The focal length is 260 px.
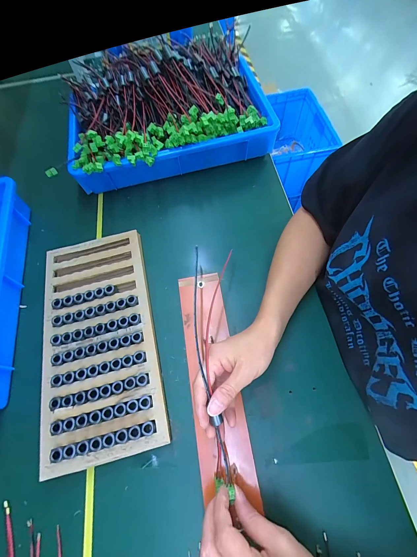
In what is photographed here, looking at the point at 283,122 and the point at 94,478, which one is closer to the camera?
the point at 94,478

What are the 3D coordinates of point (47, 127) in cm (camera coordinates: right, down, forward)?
(-34.6, -32.3, 54.7)

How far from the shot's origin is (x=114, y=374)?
0.376m

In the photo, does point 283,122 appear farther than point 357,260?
Yes

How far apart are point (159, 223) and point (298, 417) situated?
412mm

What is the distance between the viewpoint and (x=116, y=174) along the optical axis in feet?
1.628

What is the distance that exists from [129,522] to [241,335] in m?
0.275

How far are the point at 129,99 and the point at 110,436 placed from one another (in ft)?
1.894

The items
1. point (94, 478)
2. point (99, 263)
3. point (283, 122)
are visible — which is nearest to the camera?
point (94, 478)

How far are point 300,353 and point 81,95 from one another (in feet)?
2.144

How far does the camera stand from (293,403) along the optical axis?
0.370 metres

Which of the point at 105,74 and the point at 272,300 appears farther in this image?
the point at 105,74

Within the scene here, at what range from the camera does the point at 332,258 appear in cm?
35.6

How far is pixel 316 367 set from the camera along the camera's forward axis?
1.271 ft

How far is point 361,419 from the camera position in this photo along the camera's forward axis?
13.81 inches

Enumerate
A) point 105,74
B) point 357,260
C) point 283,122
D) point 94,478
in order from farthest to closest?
point 283,122, point 105,74, point 94,478, point 357,260

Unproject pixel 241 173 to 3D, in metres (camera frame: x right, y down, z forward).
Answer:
(0.073, -0.230, 0.557)

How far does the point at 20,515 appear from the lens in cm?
33.2

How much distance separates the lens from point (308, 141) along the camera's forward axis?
1138mm

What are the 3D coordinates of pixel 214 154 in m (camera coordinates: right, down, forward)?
(0.013, -0.249, 0.513)

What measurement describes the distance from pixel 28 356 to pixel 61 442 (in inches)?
6.47

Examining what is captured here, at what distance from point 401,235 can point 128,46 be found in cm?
58.3

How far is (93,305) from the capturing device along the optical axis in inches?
16.62
